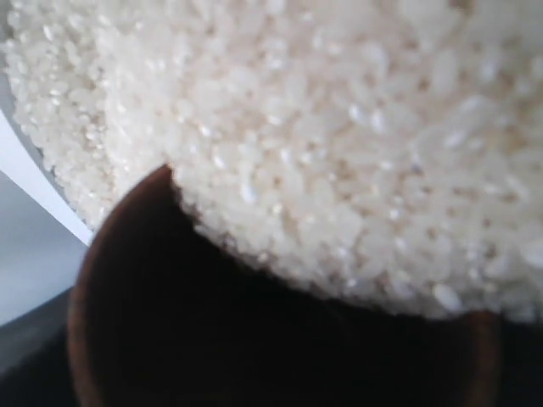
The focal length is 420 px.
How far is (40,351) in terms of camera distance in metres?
0.064

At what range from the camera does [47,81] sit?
10.3cm

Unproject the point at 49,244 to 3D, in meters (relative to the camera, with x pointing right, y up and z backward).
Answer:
(-0.290, -0.079, -0.556)

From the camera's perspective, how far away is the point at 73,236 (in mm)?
575

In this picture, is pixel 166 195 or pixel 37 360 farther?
pixel 166 195

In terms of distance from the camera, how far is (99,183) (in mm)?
131

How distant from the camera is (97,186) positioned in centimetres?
13.2

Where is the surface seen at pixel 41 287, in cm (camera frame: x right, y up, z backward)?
(-29.7, -13.4, -54.7)

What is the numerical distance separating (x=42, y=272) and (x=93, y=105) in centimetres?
52.5

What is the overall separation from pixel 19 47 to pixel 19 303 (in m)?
0.537

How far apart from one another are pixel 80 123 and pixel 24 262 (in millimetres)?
511

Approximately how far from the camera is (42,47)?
95mm

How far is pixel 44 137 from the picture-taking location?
12.3cm

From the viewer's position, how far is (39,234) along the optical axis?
549 millimetres

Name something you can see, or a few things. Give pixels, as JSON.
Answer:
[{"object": "wooden cup", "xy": [106, 287]}, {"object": "heaped rice", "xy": [339, 127]}]
